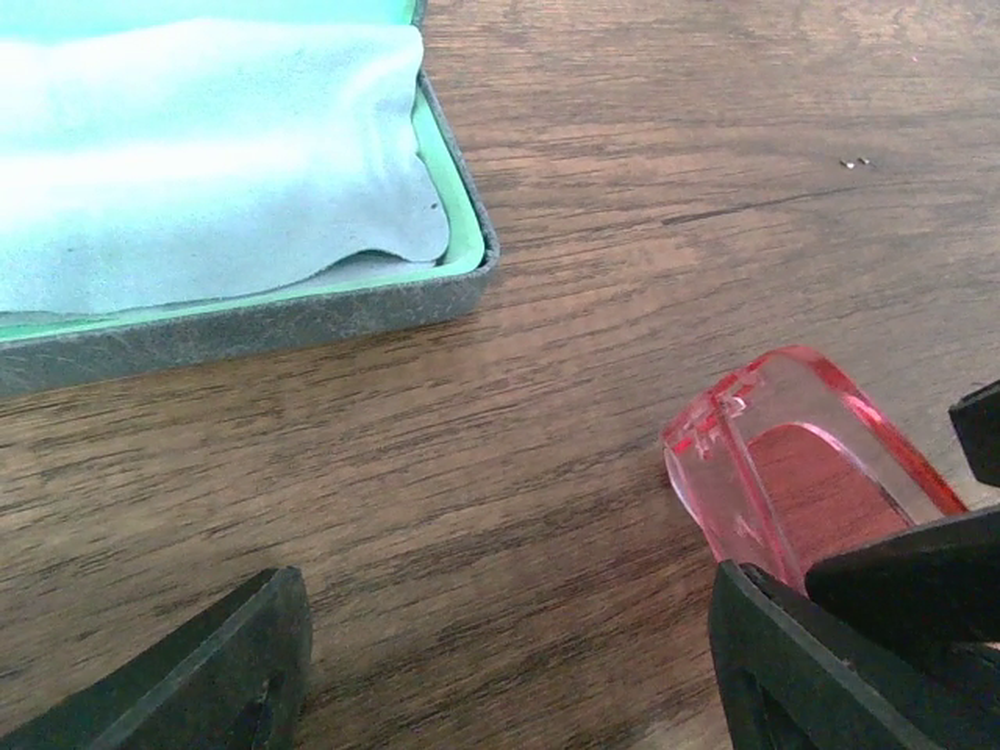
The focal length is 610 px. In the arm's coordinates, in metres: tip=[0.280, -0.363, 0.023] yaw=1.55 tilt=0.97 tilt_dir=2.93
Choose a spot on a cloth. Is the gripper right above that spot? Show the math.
Cloth: at (189, 160)
Where the gripper would land: (489, 616)
Error right in the image ~ -0.067 m
Error up in the image ~ 0.085 m
Image right, in the arm's axes = (cos(yaw), sin(yaw)) = (cos(1.55), sin(1.55)) = (0.021, 1.000)
Image up, in the arm's axes = (-sin(yaw), cos(yaw)) = (-1.000, 0.021)
Move = error right * image right + error up * image up = -0.067 * (0.021, 1.000) + 0.085 * (-1.000, 0.021) = (-0.086, -0.065) m
Goal = tip + move = (0.280, -0.363) + (-0.086, -0.065) = (0.194, -0.428) m
Distance to move = sqrt((-0.086)**2 + (-0.065)**2) = 0.108 m
Lined up (within 0.02 m)? 0.108 >= 0.02, so no
